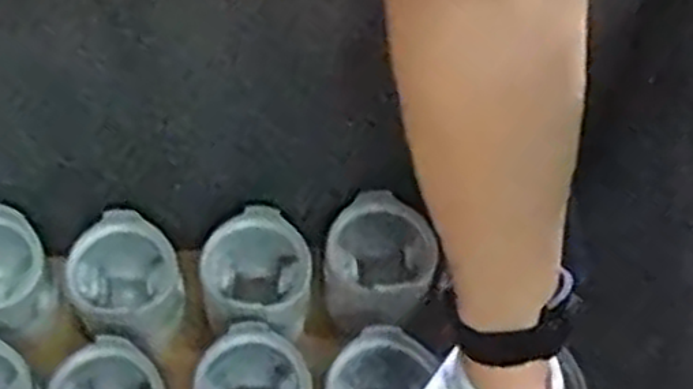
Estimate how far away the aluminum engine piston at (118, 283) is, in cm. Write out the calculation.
Opposite edges: (135, 211), (135, 343)
Actual size ≈ 10.3 cm
Apparent size = 343 − 211 = 132 px
Focal length ≈ 940 px
Depth = focal length × actual size / apparent size = 940 × 10.3 / 132 = 73.3 cm
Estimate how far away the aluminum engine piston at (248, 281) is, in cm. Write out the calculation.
Opposite edges: (255, 204), (256, 322)
Actual size ≈ 9.1 cm
Apparent size = √((256 − 255)² + (322 − 204)²) = 118 px
Depth = focal length × actual size / apparent size = 940 × 9.1 / 118 = 72.5 cm
